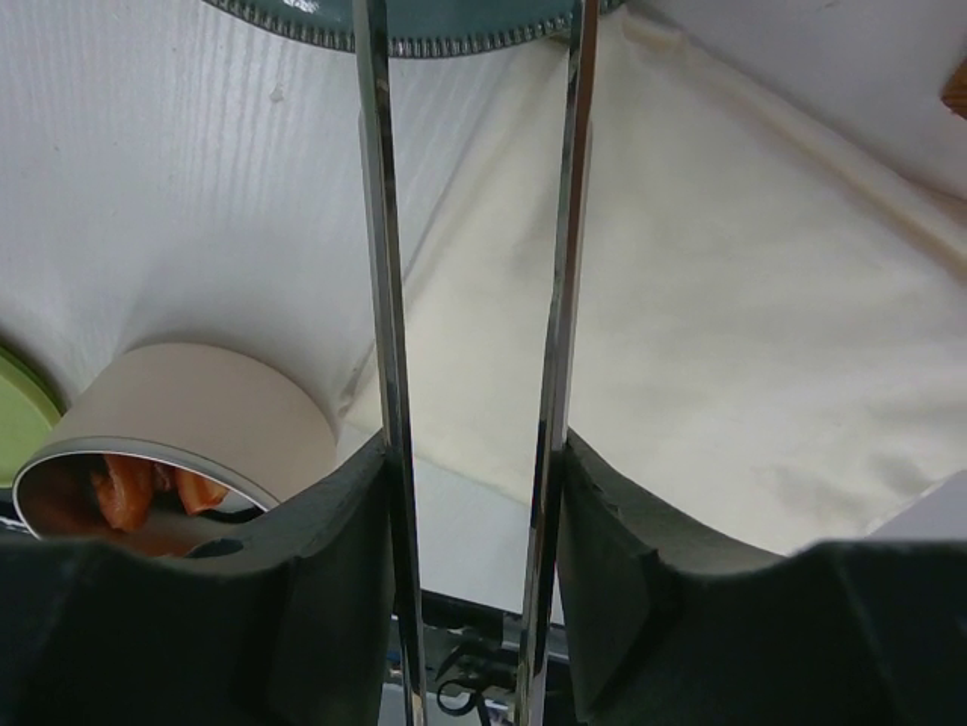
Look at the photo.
The lateral move that lines the hand up with the grey-blue plate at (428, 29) is 12 millimetres to the left.
With respect to the fingers, the lime-green lid is located on the left.
With the gripper as reference, the cream cloth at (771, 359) sits to the right.
